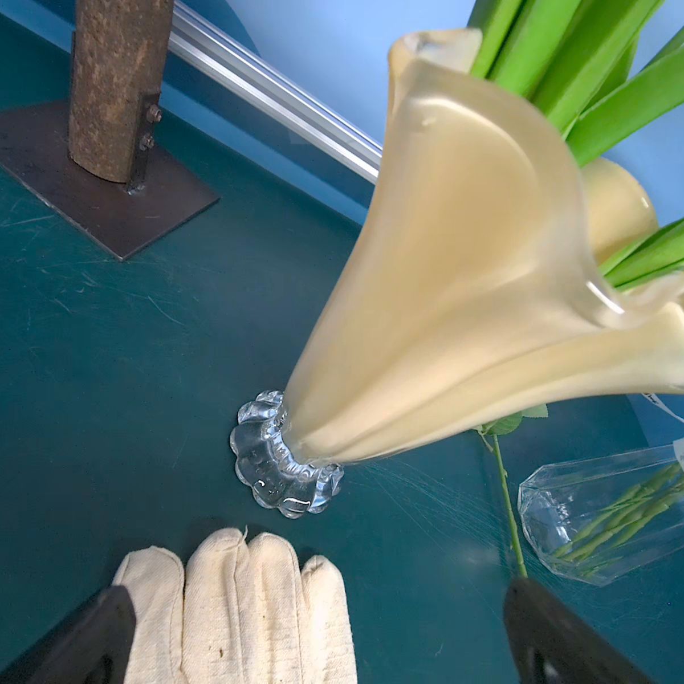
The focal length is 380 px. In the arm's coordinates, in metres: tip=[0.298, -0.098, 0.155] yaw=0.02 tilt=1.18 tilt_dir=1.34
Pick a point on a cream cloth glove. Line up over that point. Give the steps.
Cream cloth glove: pixel (257, 621)
Going straight down, the gripper lands at: (182, 625)
Gap right in the image: about 0.038 m
Gap up in the image: about 0.003 m
Image right, in the arm's axes = (cos(yaw), sin(yaw)) = (cos(0.02), sin(0.02)) = (1.000, 0.020)
Image up, in the arm's axes = (-sin(yaw), cos(yaw)) = (-0.020, 1.000)
Move = gap right * image right + gap up * image up = 0.038 * (1.000, 0.020) + 0.003 * (-0.020, 1.000) = (0.038, 0.004) m
Goal = tip + move = (0.298, -0.098) + (0.038, 0.004) = (0.336, -0.094) m
Length of the move = sqrt(0.038^2 + 0.004^2) = 0.038 m
Lined up to begin with (within 0.02 m)? 0.038 >= 0.02, so no
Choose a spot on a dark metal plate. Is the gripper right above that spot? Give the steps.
Dark metal plate: pixel (17, 136)
Going straight down, the gripper lands at: (182, 625)
Gap right in the image: about -0.178 m
Gap up in the image: about 0.281 m
Image right, in the arm's axes = (cos(yaw), sin(yaw)) = (cos(0.02), sin(0.02)) = (1.000, 0.020)
Image up, in the arm's axes = (-sin(yaw), cos(yaw)) = (-0.020, 1.000)
Move = gap right * image right + gap up * image up = -0.178 * (1.000, 0.020) + 0.281 * (-0.020, 1.000) = (-0.184, 0.277) m
Goal = tip + move = (0.298, -0.098) + (-0.184, 0.277) = (0.114, 0.179) m
Length of the move = sqrt((-0.184)^2 + 0.277^2) = 0.333 m
Lined up (within 0.02 m)? 0.333 >= 0.02, so no
